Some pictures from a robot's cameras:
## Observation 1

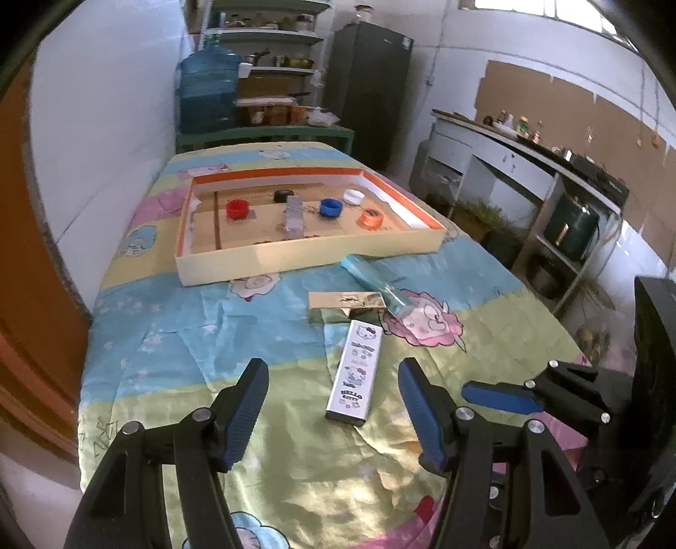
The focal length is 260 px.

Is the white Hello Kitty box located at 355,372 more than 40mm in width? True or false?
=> false
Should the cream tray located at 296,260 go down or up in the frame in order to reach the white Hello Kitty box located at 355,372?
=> down
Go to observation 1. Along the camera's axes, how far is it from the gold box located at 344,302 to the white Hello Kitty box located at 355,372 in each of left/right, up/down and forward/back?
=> 6mm to the right / 44mm down / 36mm back
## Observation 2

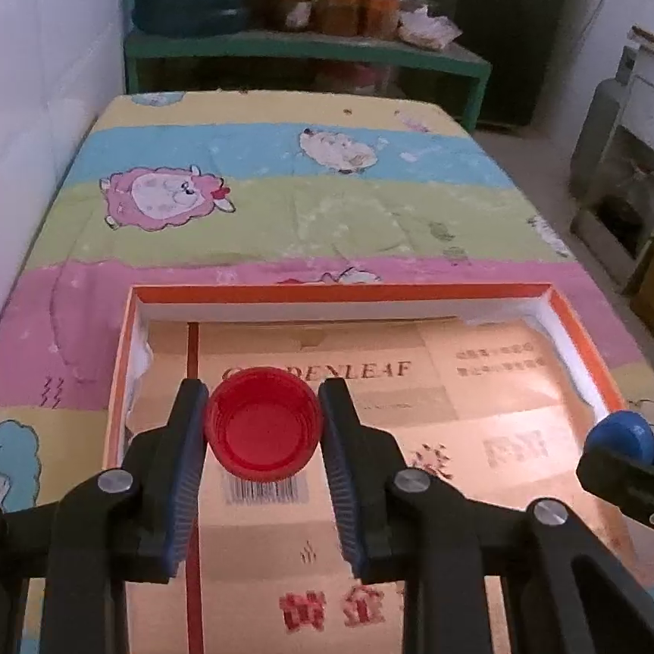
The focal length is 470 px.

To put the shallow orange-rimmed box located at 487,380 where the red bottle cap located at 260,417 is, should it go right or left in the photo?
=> left
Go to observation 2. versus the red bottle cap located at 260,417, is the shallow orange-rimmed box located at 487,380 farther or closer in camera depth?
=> farther
